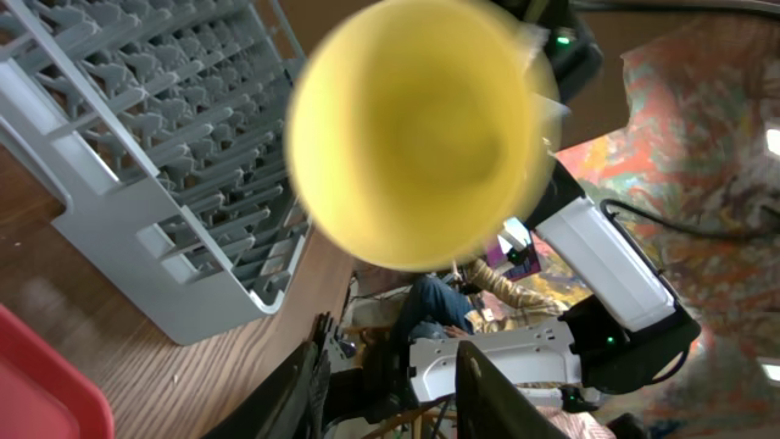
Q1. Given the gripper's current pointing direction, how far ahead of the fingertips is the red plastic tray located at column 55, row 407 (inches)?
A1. 4.4in.

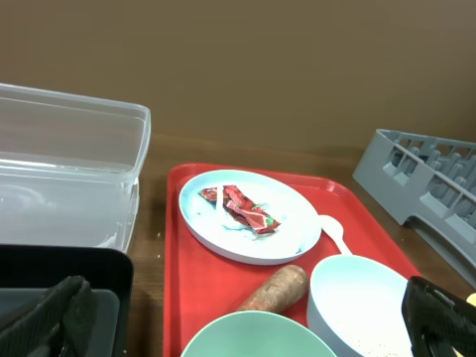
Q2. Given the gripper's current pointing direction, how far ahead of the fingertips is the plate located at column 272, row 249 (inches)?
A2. 9.1in.

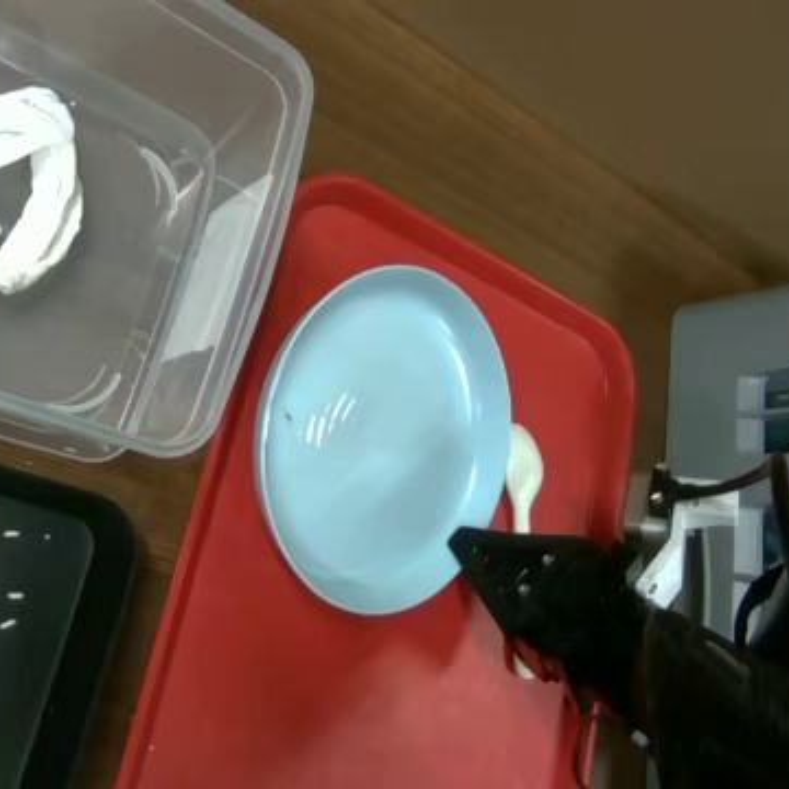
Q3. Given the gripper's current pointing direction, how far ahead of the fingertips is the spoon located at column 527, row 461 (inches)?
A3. 12.8in.

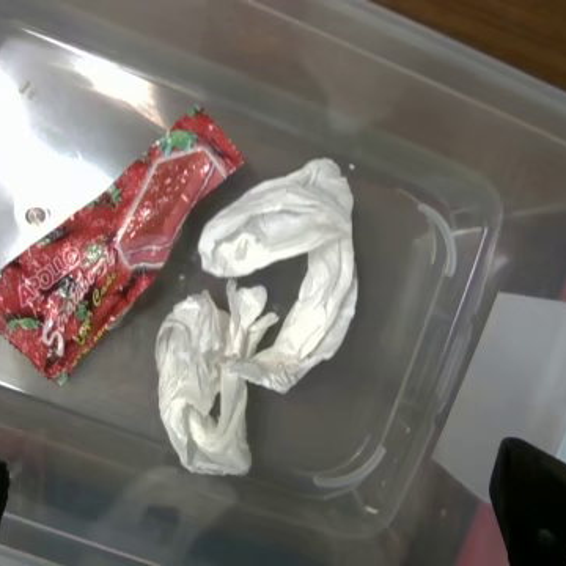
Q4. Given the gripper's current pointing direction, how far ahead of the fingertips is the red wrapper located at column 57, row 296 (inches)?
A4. 5.2in.

